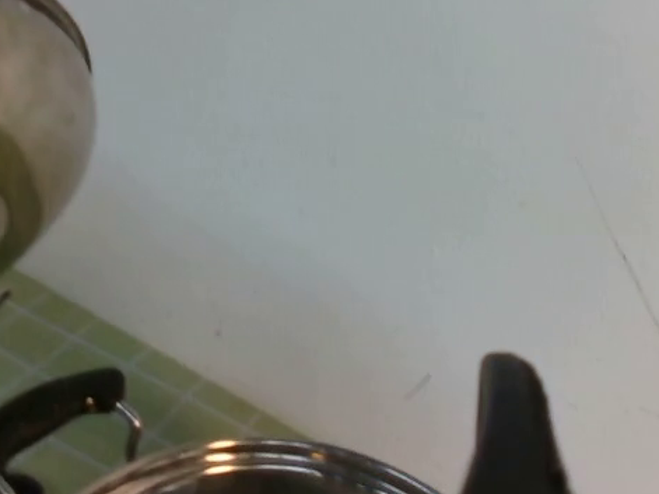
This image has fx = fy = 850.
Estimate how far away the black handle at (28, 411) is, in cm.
34.7
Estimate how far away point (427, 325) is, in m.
0.505
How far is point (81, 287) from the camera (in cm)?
61.5
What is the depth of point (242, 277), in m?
0.551
